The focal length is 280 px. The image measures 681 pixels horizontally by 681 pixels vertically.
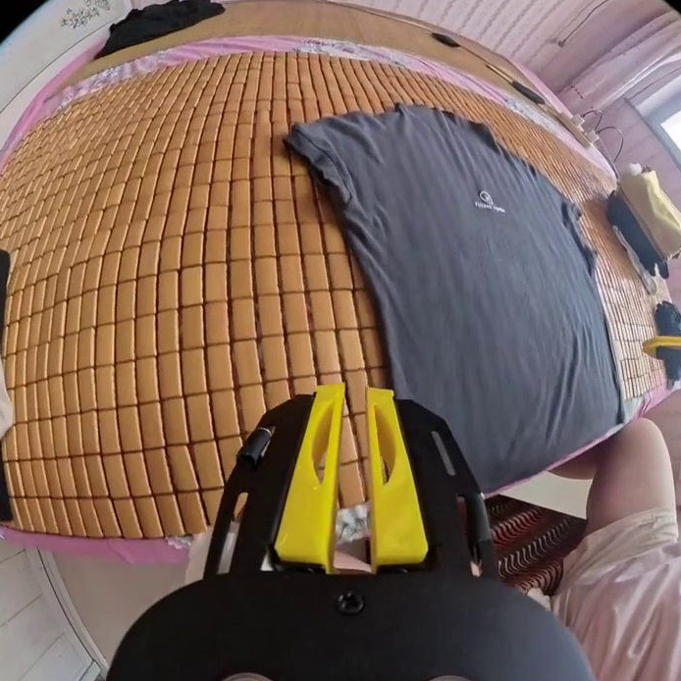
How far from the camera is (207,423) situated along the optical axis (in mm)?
193

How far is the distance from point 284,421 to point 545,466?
1.084 ft

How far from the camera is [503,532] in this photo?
34.2 centimetres

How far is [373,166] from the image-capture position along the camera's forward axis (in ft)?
0.99

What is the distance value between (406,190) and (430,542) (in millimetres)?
342

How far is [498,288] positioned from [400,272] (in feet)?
0.42

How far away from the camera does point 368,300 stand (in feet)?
0.82

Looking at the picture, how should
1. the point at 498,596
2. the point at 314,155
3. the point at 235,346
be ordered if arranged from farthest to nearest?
the point at 314,155
the point at 235,346
the point at 498,596

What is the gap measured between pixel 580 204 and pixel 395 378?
2.098 ft

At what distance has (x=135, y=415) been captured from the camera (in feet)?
0.60

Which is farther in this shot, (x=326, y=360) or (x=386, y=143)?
(x=386, y=143)

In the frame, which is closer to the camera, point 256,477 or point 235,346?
point 256,477

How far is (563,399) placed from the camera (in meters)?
0.27

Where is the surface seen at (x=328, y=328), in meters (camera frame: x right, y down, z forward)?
(-0.010, -0.011, 0.234)

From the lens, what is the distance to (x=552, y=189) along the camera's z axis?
0.41 m

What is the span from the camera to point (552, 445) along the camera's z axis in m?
0.25

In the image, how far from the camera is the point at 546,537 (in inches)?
11.35

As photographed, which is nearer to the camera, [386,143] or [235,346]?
[235,346]

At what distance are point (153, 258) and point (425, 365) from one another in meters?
0.27

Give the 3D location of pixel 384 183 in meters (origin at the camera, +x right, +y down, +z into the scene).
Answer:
(0.047, -0.184, 0.296)

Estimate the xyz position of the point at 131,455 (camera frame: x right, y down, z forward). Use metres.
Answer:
(-0.171, 0.084, 0.173)

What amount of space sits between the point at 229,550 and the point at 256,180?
313mm

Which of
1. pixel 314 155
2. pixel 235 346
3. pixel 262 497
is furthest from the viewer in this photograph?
pixel 314 155
